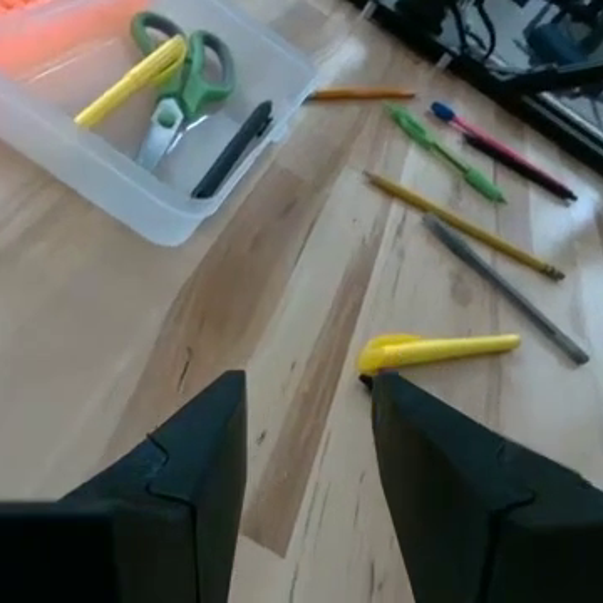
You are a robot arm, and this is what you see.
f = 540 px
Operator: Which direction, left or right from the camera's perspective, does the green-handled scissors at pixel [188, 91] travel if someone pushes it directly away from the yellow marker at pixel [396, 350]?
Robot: left
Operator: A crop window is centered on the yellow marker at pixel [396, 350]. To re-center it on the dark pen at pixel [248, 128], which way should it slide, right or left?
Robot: left
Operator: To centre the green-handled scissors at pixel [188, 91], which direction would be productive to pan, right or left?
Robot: left
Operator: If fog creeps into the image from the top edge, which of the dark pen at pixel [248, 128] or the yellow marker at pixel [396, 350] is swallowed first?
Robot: the dark pen
